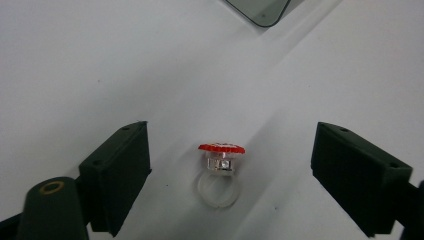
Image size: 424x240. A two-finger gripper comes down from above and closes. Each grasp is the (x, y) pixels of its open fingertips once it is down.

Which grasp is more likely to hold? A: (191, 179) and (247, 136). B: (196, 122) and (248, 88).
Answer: A

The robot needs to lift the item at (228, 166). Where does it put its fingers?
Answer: [[216, 195], [219, 132]]

